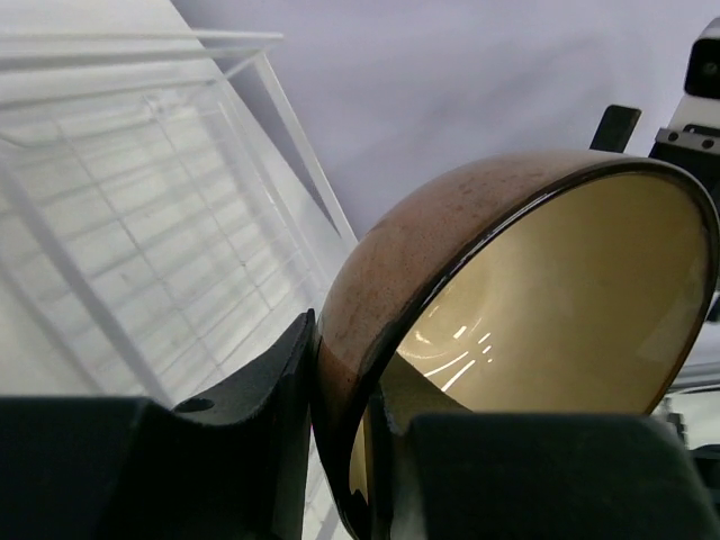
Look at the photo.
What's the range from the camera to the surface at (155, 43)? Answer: 43.1 centimeters
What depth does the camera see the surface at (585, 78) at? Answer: 48.2 centimeters
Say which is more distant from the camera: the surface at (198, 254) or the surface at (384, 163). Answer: the surface at (384, 163)
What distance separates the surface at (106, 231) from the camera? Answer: 33.7 centimeters
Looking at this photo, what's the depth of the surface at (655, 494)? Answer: 3.0 centimeters
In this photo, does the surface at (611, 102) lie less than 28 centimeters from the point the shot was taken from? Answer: no
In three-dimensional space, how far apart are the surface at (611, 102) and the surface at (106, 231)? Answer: 53.0 centimeters
